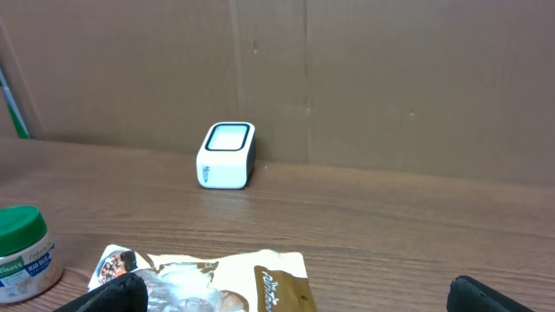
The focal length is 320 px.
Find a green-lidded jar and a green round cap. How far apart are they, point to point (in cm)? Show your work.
Green-lidded jar: at (25, 262), depth ≈ 32.2 cm
Green round cap: at (17, 222), depth ≈ 32.1 cm
Offset in the image plane ≈ 4.2 cm
Depth offset = 32.2 − 32.1 = 0.1 cm
Straight-line distance = √(offset in the image plane² + depth offset²) = √(4.2² + 0.1²) = 4.2 cm
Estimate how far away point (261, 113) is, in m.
0.65
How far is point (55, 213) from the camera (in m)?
0.50
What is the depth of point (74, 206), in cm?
51.6
